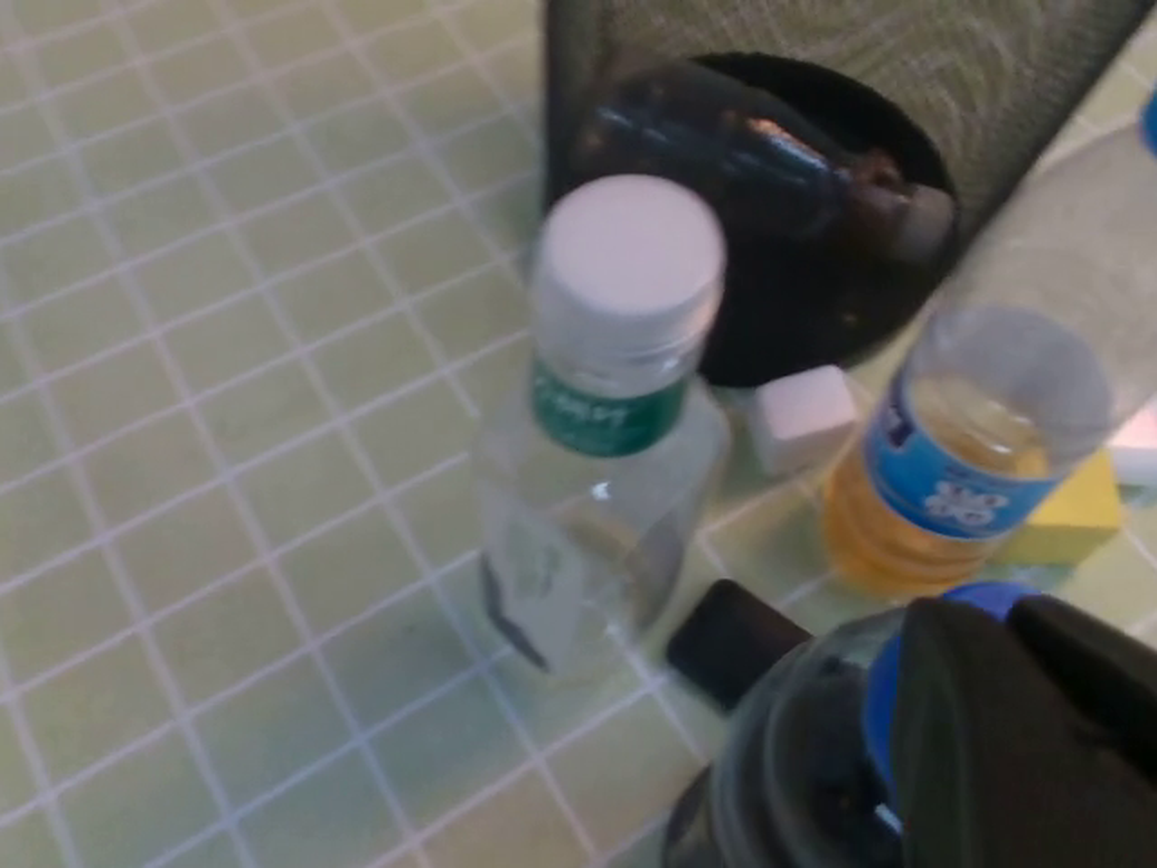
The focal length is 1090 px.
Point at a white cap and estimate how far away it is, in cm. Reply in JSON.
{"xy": [633, 252], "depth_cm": 22.9}
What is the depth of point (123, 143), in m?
0.517
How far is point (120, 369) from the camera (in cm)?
45.2
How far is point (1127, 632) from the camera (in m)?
0.397
